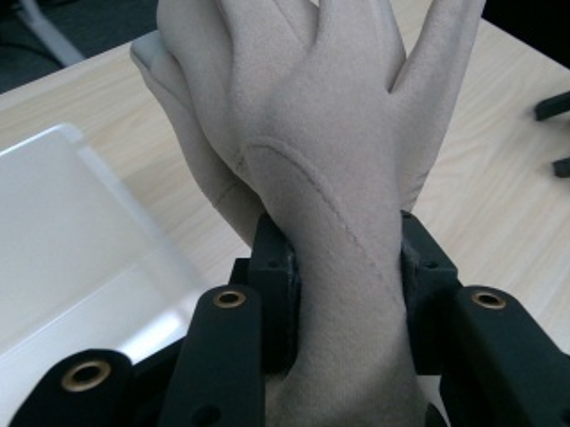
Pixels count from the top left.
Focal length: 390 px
Of point [77, 301] and point [378, 372], is the latter farther from the camera?
A) Yes B) No
B) No
Of point [504, 242] and point [34, 161], is the latter farther from the camera?
A) No B) Yes
A) No
Of point [20, 45] and point [104, 246], is the latter farther from the camera?
A) No B) Yes
A) No
At what distance from the camera does point [298, 358] appear?
A) 12.0 cm B) 27.4 cm C) 18.2 cm D) 8.0 cm
D) 8.0 cm
What's the as-the-crow-flies distance from point [104, 246] to point [298, 358]?
A) 46.8 cm B) 22.9 cm C) 11.2 cm
B) 22.9 cm
